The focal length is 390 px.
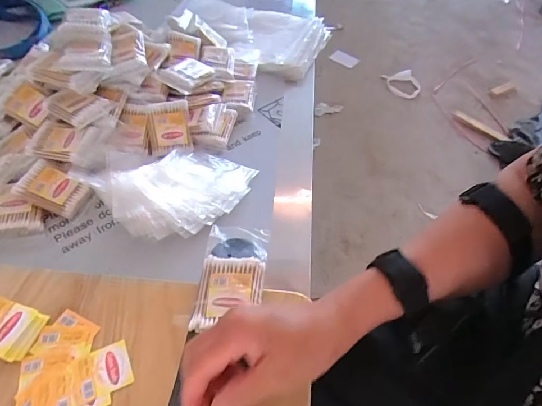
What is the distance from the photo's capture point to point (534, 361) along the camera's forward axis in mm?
301

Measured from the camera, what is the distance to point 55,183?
1.610ft

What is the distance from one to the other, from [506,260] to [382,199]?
0.890 m

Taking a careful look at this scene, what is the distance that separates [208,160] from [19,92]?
26.7 centimetres

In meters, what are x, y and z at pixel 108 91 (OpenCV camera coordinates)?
(-0.224, -0.155, 0.554)

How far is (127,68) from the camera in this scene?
550mm

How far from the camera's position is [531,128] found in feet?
4.437

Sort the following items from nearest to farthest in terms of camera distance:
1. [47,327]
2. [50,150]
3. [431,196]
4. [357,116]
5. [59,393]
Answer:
[59,393]
[47,327]
[50,150]
[431,196]
[357,116]

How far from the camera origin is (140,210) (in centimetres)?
47.2

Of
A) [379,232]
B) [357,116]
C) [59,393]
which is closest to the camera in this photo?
[59,393]

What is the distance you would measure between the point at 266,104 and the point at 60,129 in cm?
30.2

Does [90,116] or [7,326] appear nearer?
[7,326]

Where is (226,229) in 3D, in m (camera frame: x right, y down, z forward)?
(-0.047, 0.028, 0.420)

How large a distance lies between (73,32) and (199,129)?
20.0 cm

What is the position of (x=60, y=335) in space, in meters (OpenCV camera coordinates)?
(-0.184, 0.116, 0.352)

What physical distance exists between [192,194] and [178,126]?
11.8 cm

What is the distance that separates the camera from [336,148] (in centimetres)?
126.9

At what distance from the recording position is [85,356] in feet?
1.118

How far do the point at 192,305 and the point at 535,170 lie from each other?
310 millimetres

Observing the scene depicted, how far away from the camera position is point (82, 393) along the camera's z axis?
322 mm

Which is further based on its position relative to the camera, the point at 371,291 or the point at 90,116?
the point at 90,116

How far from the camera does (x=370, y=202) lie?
3.766 ft

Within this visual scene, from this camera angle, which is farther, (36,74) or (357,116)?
(357,116)
